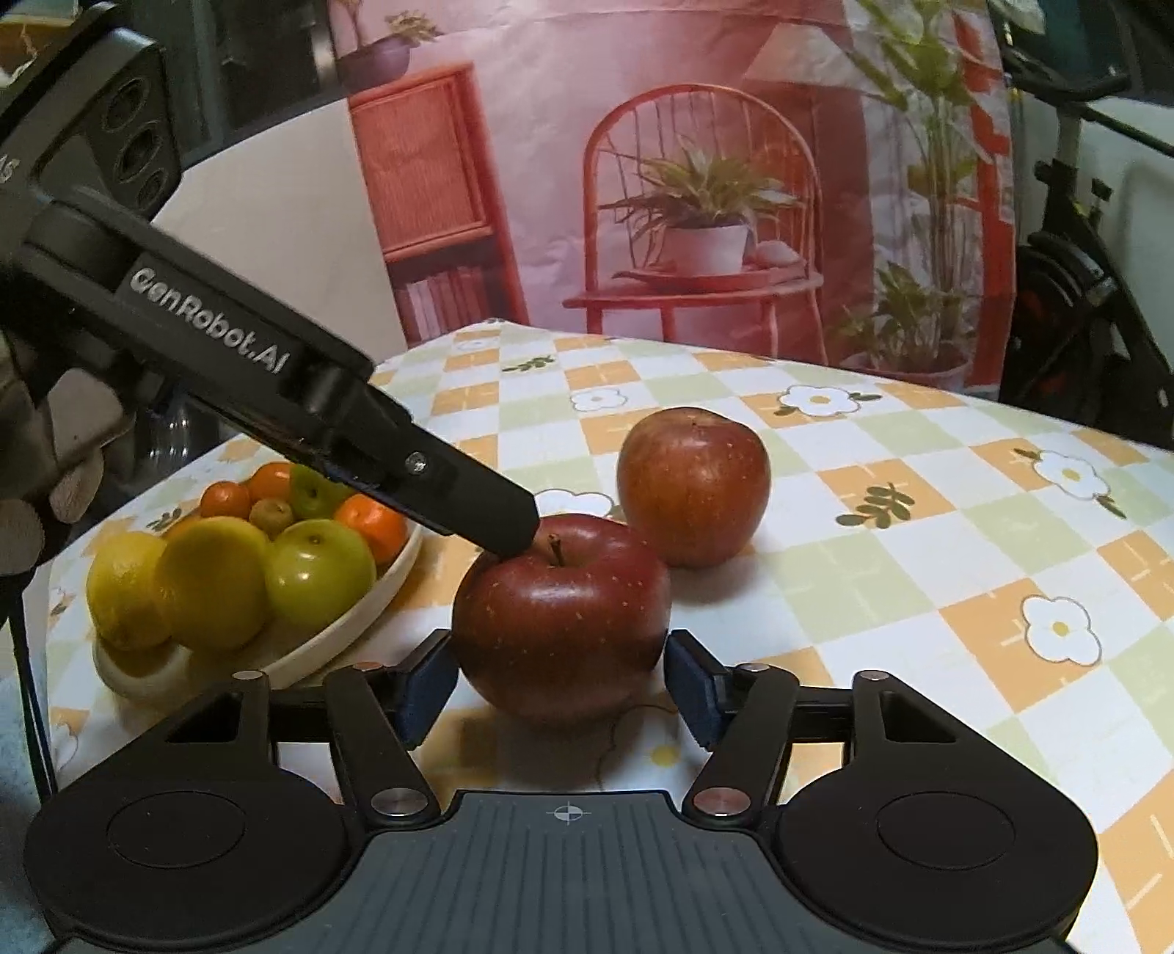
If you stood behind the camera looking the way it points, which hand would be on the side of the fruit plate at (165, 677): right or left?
Left
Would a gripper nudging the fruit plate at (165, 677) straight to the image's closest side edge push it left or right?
Left
